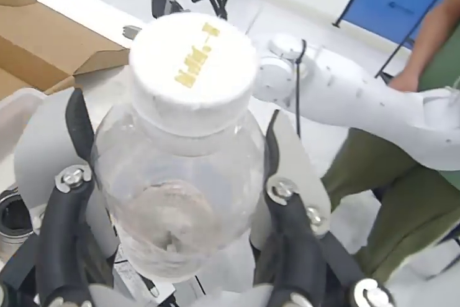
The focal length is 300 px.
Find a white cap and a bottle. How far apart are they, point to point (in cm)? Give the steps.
White cap: pixel (193, 67), depth: about 7.9 cm
Bottle: pixel (177, 161), depth: about 9.1 cm
Offset across the image: about 2.7 cm
Depth offset = 9.1 - 7.9 = 1.2 cm
Distance = sqrt(offset across the image^2 + depth offset^2) = sqrt(2.7^2 + 1.2^2) = 3.0 cm
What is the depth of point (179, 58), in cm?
8.0
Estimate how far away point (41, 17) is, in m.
0.708
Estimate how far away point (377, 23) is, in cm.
429.8
